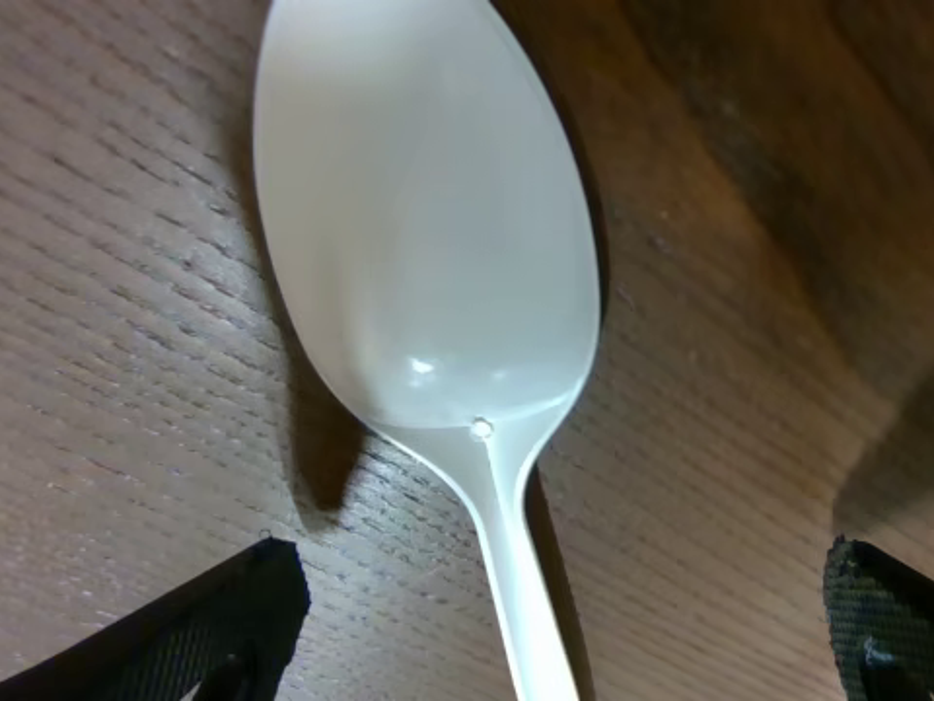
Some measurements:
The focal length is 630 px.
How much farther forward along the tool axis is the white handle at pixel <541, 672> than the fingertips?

0.9 centimeters

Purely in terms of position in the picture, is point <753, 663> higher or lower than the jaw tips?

lower

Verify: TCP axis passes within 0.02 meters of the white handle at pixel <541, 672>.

no

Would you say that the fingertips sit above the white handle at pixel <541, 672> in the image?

yes

